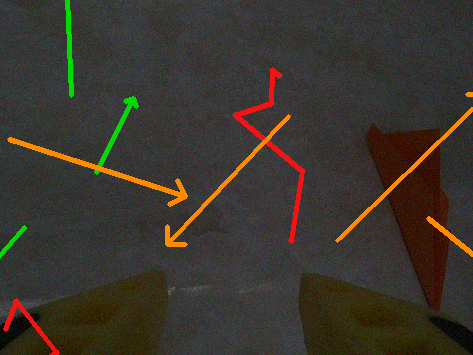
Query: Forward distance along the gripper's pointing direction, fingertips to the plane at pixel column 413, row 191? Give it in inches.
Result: 7.2 inches.
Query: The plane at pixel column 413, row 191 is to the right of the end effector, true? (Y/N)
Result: Y.
